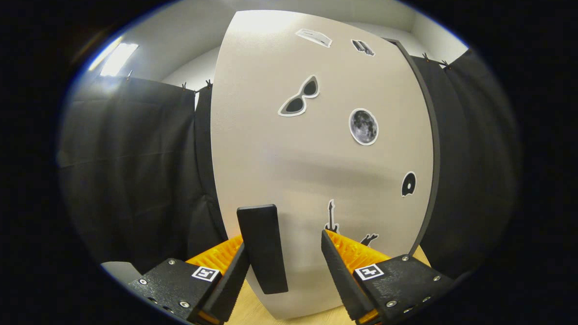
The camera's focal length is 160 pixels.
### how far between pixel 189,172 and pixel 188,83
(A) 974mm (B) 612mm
(A) 974mm

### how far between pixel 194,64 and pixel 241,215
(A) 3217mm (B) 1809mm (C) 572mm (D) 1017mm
(B) 1809mm

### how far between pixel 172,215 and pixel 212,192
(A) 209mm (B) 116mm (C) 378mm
(C) 378mm

